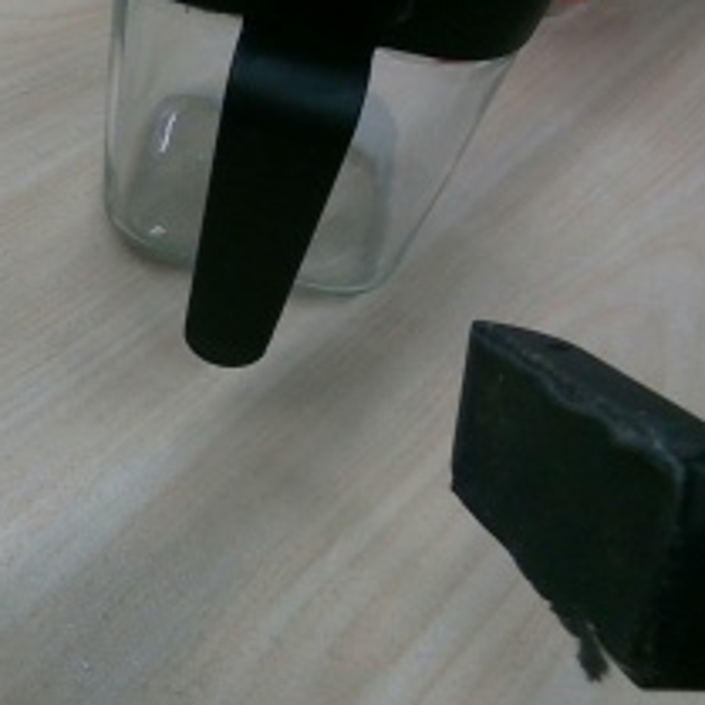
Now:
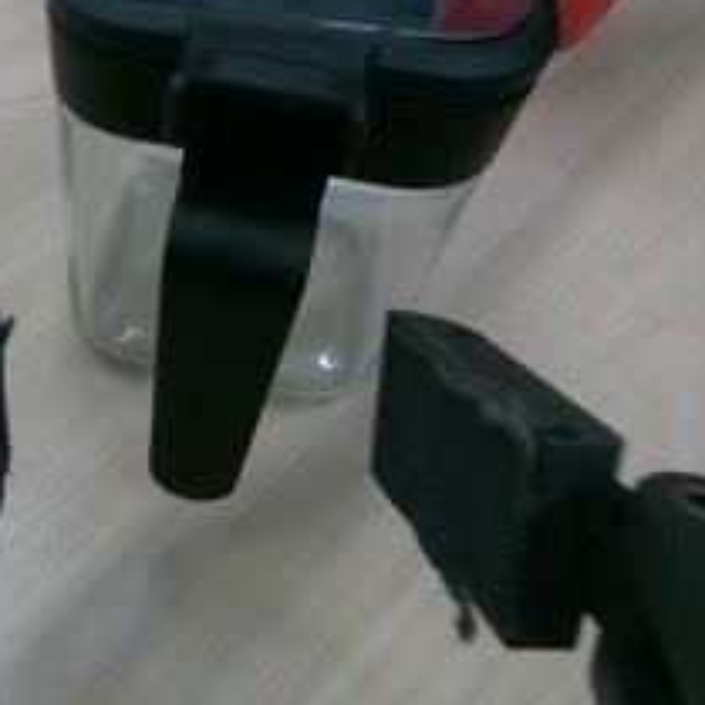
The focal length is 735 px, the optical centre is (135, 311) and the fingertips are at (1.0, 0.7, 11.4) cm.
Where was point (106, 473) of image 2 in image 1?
[135, 351]
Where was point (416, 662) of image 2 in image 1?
[425, 526]
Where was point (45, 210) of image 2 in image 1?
[77, 117]
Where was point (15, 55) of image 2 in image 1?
out of view
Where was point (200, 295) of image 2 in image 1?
[253, 138]
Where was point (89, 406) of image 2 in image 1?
[118, 292]
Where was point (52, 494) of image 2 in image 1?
[80, 368]
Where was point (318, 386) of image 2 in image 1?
[340, 282]
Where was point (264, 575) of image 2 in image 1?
[282, 447]
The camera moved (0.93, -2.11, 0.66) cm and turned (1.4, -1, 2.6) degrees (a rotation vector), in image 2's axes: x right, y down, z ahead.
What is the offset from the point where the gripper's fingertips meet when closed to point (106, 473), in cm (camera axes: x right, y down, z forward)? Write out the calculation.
Match in image 1: (135, 351)
Lens distortion: small
With the camera's turn undone = (135, 351) rotated by (-1.4, 1, -2.6) degrees = (150, 369)
Shift in y = 369 - 473 = -104 px
Pixels from centre = 369 - 311 = 58 px
Depth = (focal length × move down - pixels from centre × move ahead) / shift = (735 × (-2.11) - 58 × 0.66) / (-104) = (-1550.85 - 38.28) / (-104) = -1589.13 / (-104) = 15.3 cm
Right of the camera = (x - centre x) × depth / focal length = (106 - 135) × 15.3 / 735 = -0.6 cm
Down from the camera = (y - centre y) × depth / focal length = (473 - 311) × 15.3 / 735 = 3.4 cm
From the fingertips = (right, down, depth) - fingertips = (-0.6, 3.4, 15.3) - (1.0, 0.7, 11.4) = (-1.6, 2.7, 3.9) cm
Between the fingers? no
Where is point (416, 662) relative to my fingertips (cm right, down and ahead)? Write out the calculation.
Match in image 1: (425, 526)
Lens distortion: small
With the camera's turn undone = (425, 526) rotated by (-1.4, 1, -2.6) degrees = (452, 533)
Shift in y = 533 - 662 = -129 px
Pixels from centre = 533 - 311 = 222 px
Depth = (focal length × move down - pixels from centre × move ahead) / shift = (735 × (-2.11) - 222 × 0.66) / (-129) = (-1550.85 - 146.52) / (-129) = -1697.37 / (-129) = 13.2 cm
Right of the camera = (x - centre x) × depth / focal length = (416 - 135) × 13.2 / 735 = 5.0 cm
Down from the camera = (y - centre y) × depth / focal length = (662 - 311) × 13.2 / 735 = 6.3 cm
From the fingertips = (right, down, depth) - fingertips = (5.0, 6.3, 13.2) - (1.0, 0.7, 11.4) = (4.0, 5.6, 1.8) cm
Between the fingers? no
